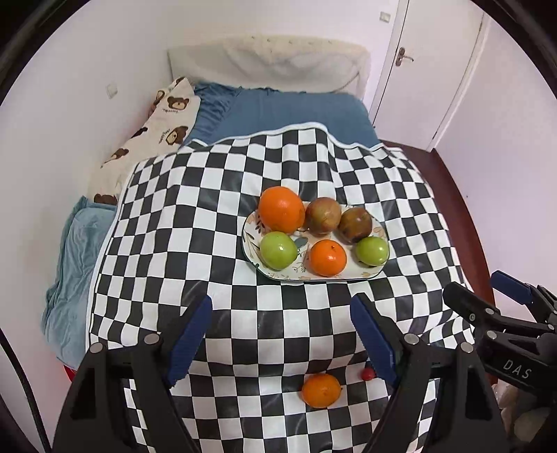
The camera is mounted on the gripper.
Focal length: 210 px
need width of the small orange
A. 6.4 cm
B. 4.1 cm
C. 1.7 cm
D. 2.6 cm
A. 6.4 cm
So how far is the oval patterned plate seen at (250, 240) from the bear-print pillow seen at (156, 132)?
A. 851.2 cm
B. 427.2 cm
C. 214.4 cm
D. 107.6 cm
D. 107.6 cm
The small orange or the blue sheet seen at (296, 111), which one's closer?
A. the small orange
B. the blue sheet
A. the small orange
Along the viewing direction, how far away is the oval patterned plate?
A. 19.6 cm
B. 10.7 cm
C. 36.1 cm
D. 5.8 cm
C. 36.1 cm
